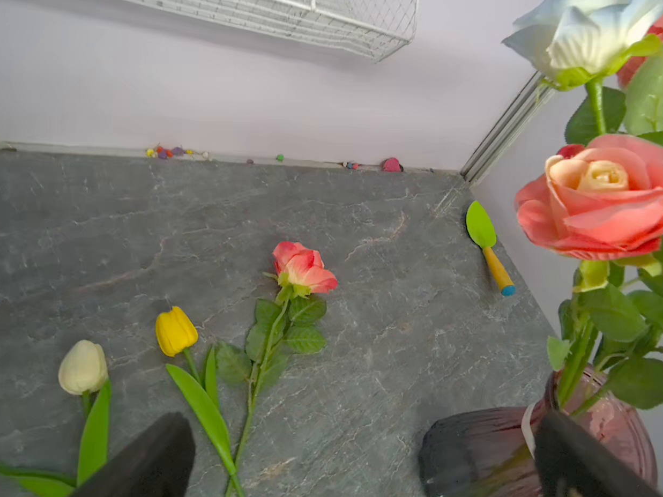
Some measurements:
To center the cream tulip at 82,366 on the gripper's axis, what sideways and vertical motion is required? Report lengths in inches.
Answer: 9.8 inches to the left and 6.5 inches down.
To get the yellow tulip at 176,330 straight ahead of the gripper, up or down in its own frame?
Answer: Down.
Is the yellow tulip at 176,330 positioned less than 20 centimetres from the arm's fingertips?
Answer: No.
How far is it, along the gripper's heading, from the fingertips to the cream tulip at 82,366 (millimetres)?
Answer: 175 millimetres.
